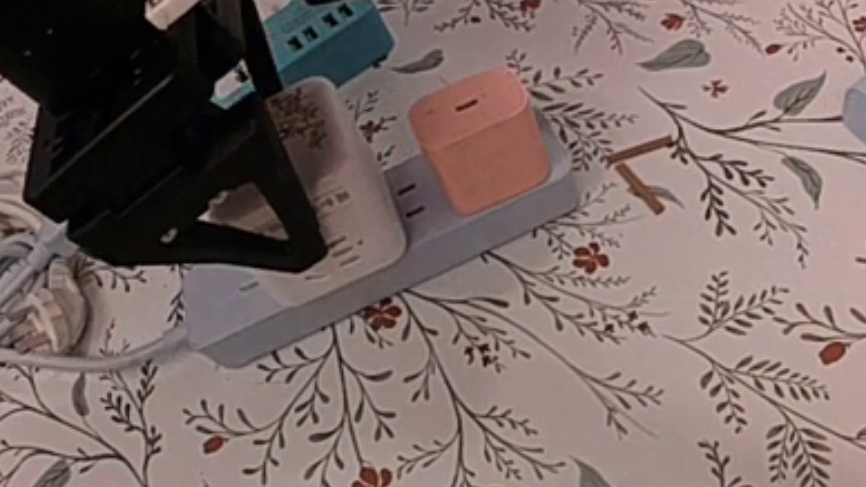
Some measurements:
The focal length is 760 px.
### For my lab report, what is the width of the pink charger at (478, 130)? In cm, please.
4.0 centimeters

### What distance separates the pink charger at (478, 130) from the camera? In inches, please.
10.5 inches

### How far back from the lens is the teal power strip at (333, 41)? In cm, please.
37.9 centimeters

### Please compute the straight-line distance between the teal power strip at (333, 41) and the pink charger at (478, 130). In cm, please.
14.9 centimeters

